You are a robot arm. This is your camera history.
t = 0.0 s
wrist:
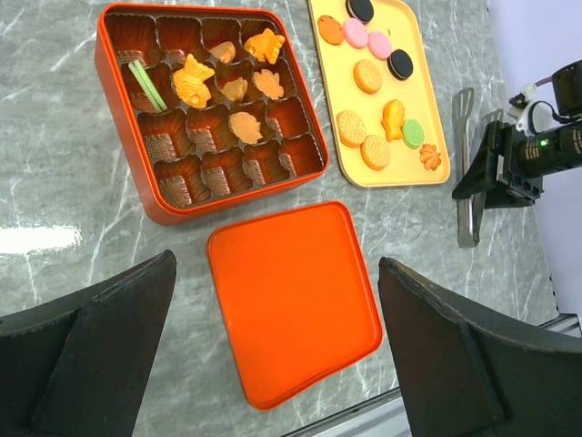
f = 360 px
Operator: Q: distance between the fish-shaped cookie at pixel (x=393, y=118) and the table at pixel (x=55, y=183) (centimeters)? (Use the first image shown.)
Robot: 41.8
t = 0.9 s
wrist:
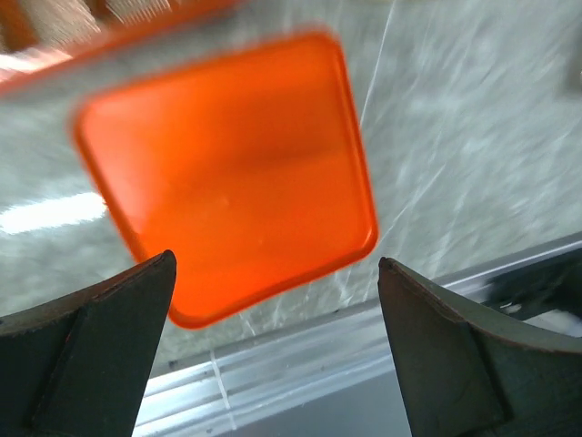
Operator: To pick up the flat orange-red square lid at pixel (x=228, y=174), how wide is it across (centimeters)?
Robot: 19.1
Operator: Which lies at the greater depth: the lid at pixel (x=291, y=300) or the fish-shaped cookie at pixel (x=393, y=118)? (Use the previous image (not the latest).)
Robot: fish-shaped cookie
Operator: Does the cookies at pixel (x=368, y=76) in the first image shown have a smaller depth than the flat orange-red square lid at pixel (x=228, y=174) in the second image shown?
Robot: Nope.
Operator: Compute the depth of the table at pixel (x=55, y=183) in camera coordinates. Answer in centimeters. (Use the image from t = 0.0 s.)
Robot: 29.5
